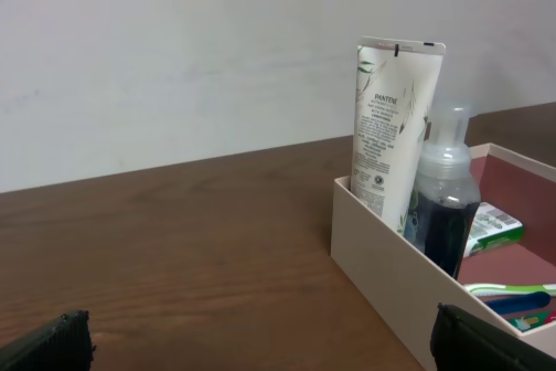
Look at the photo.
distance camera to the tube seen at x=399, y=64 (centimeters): 25.3
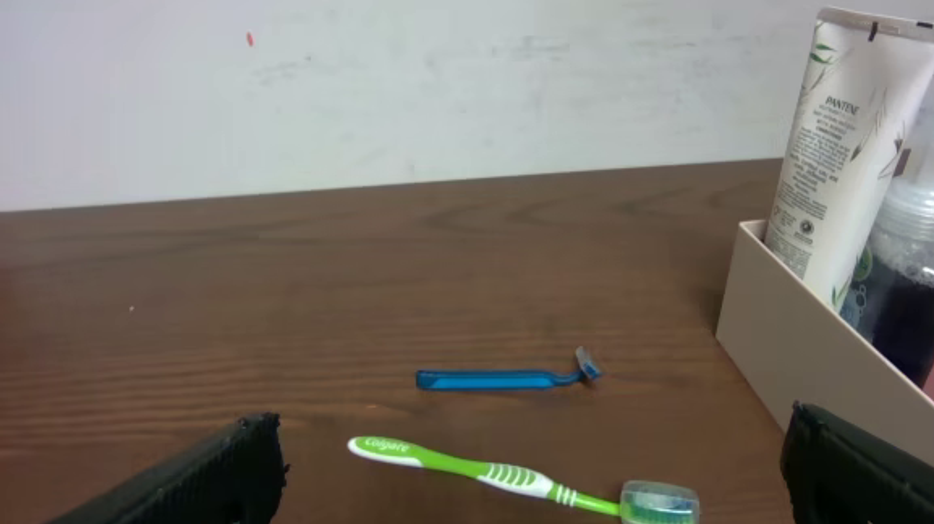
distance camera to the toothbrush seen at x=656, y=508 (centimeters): 24.7
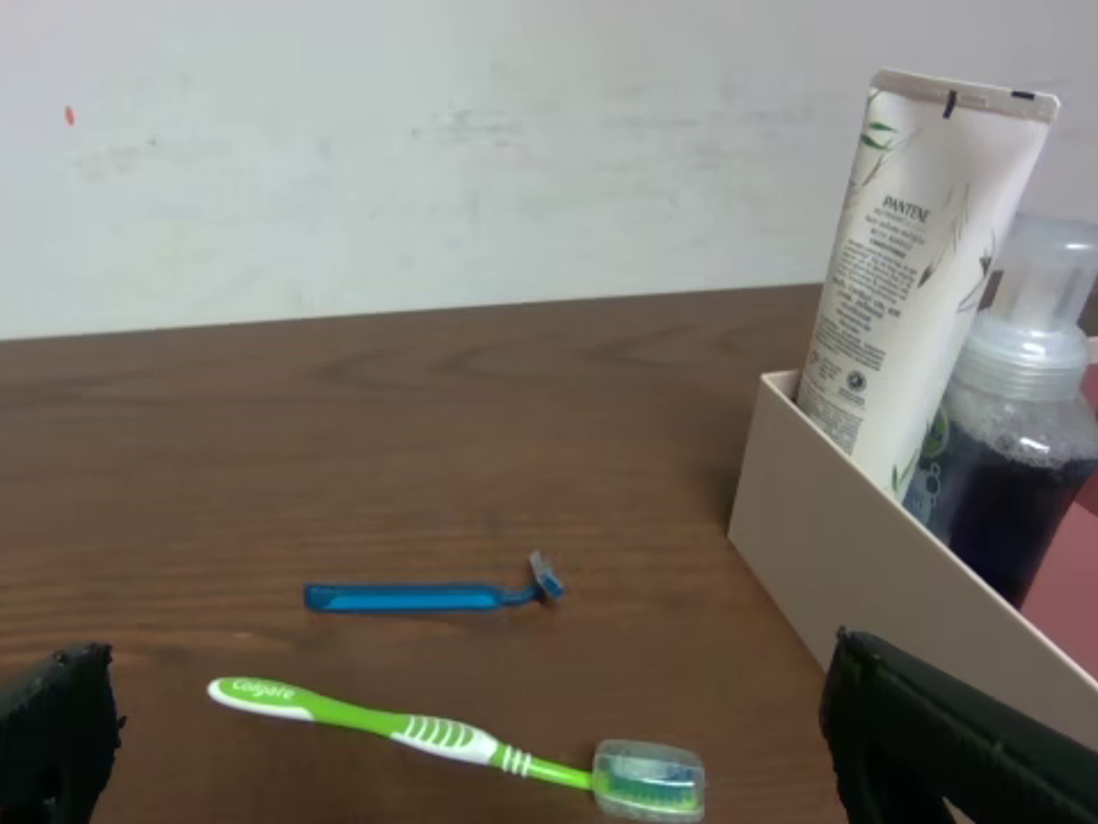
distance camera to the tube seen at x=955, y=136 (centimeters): 23.5
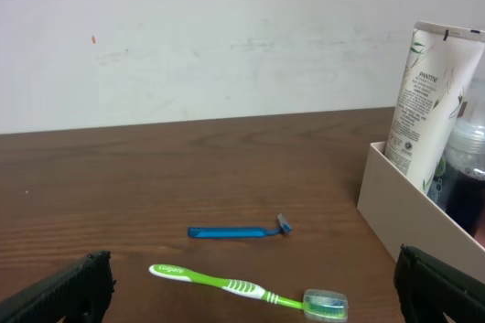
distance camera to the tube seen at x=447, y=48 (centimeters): 23.5
